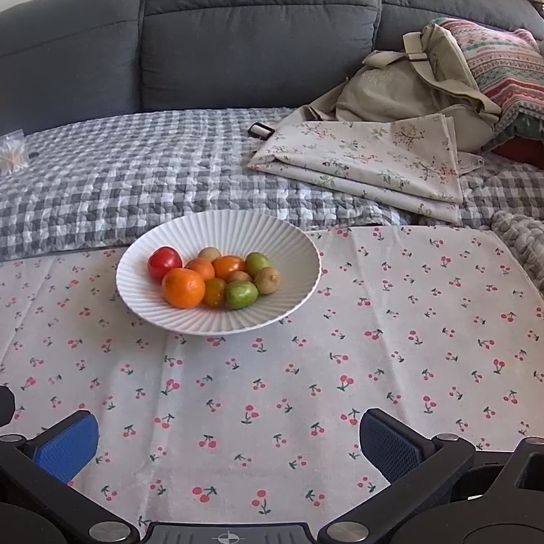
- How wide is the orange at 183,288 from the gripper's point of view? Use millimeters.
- 43mm, roughly.
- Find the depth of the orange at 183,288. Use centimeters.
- I'd say 39.1cm.
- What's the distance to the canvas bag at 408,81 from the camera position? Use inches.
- I'd estimate 25.0in.
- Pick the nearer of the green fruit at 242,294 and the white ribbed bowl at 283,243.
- The green fruit, by the look of it.
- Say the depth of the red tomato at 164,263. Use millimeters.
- Its depth is about 422mm.
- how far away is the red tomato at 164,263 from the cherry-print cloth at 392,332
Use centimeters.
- Straight line: 24.5cm.
